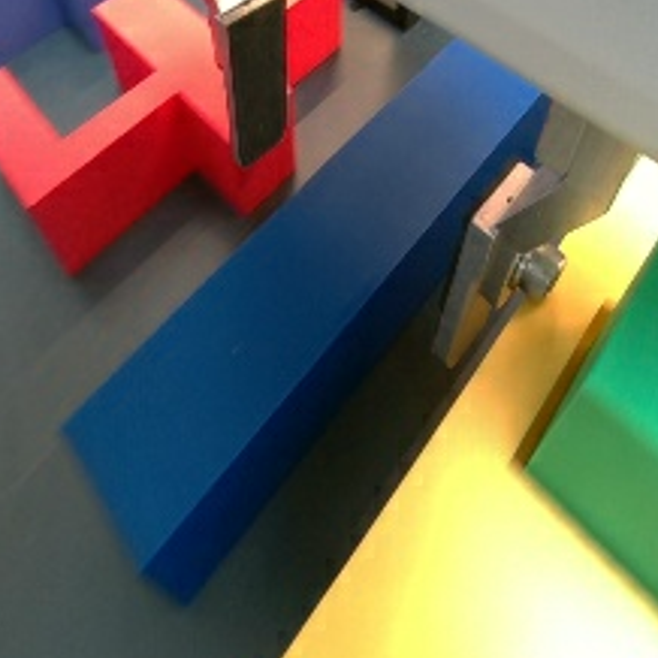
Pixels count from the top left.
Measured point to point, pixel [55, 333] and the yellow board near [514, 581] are 0.162 m apart.
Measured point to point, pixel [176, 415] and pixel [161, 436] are 0.005 m apart.
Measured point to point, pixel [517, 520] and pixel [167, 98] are 0.161 m apart.
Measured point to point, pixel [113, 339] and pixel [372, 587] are 0.125 m apart.
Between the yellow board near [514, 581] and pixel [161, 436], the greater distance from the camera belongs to pixel [161, 436].
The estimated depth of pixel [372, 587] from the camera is 0.083 m.
